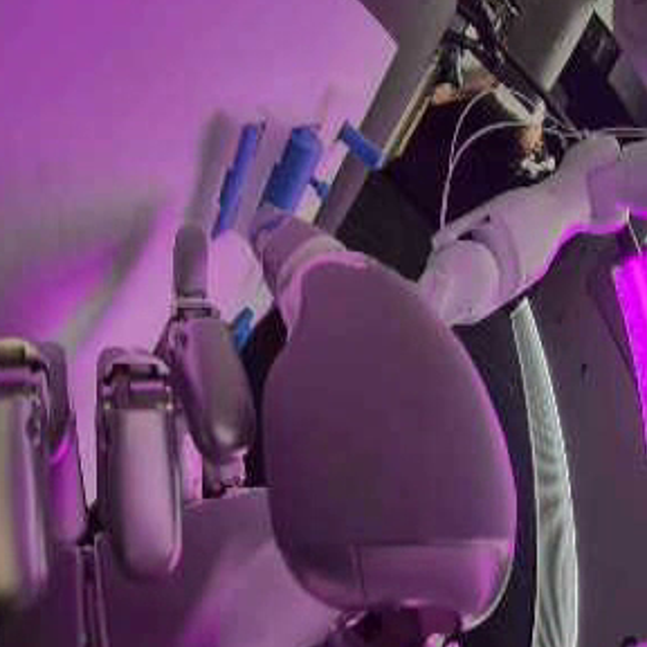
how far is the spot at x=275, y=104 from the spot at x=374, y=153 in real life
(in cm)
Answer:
About 13.2 cm.
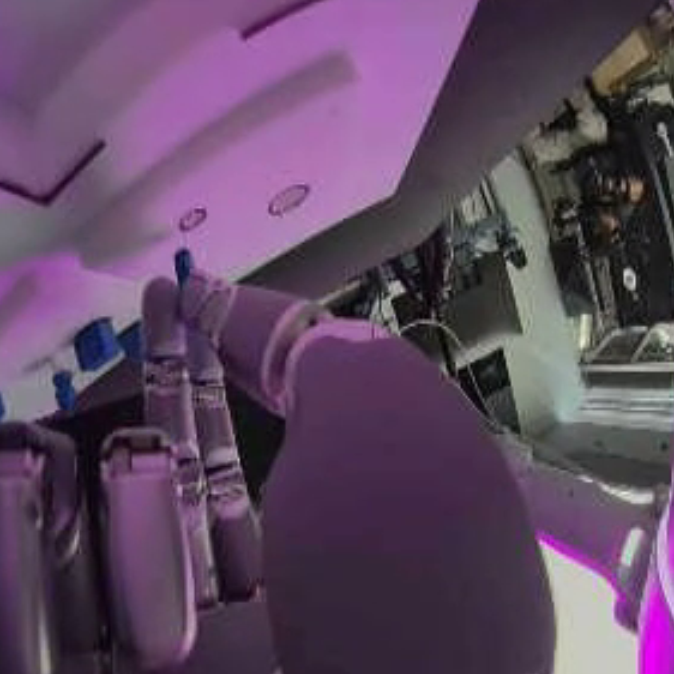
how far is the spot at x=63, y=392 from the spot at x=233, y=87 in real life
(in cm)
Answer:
About 17.6 cm.
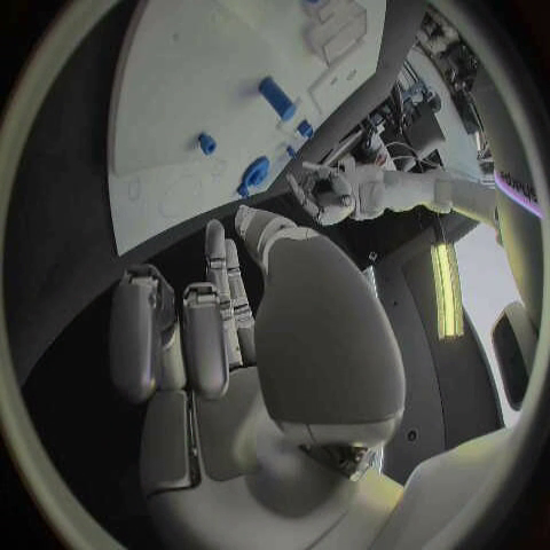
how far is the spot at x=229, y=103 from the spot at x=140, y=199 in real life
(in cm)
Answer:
About 11.9 cm.
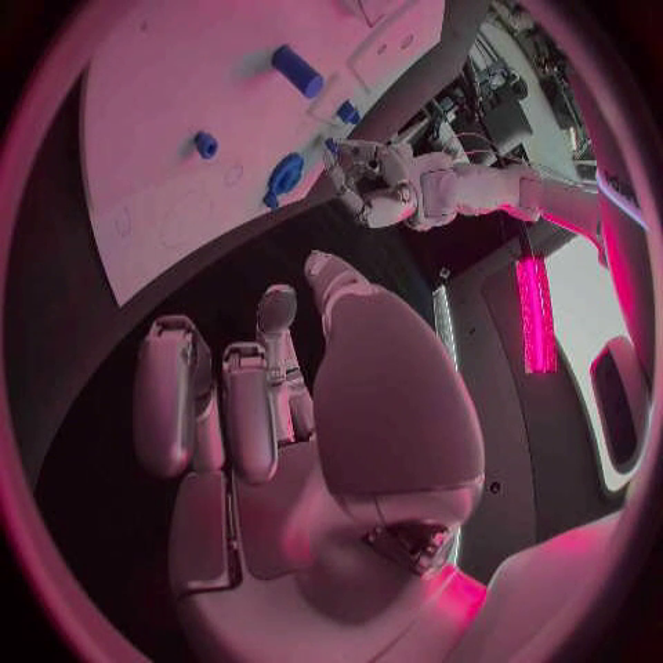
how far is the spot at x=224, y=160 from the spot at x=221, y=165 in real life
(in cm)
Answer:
About 0.4 cm.
